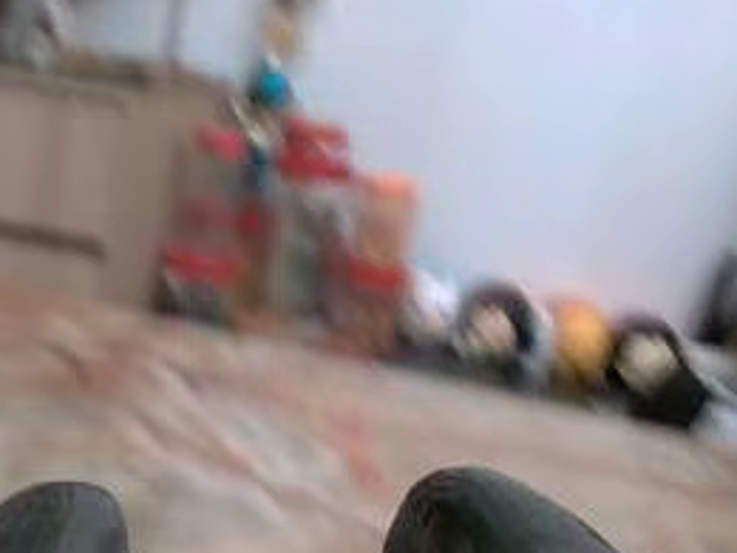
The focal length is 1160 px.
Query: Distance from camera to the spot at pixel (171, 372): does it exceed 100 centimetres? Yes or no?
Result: No.
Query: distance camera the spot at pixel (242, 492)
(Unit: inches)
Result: 25.1 inches.
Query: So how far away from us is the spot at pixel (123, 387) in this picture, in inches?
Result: 30.6 inches.
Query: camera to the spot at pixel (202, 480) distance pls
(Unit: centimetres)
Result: 63.8 centimetres.
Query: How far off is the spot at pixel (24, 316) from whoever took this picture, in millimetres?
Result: 894 millimetres.
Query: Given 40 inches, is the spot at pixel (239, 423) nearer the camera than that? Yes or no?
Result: Yes.
